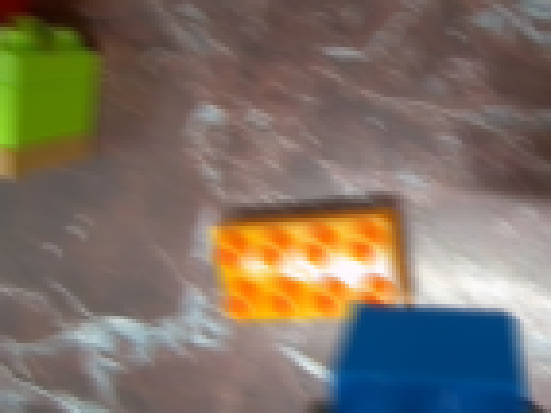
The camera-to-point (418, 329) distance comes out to 0.094 m.
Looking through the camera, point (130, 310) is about 0.235 m away.
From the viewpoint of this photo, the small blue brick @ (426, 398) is 0.084 m away.
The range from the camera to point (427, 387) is 0.083 m.
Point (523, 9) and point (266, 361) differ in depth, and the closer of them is point (523, 9).
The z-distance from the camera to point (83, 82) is 0.207 m.
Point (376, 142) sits 0.165 m from the camera.
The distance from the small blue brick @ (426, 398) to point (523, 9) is 0.105 m.
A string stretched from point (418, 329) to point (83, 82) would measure 0.159 m.
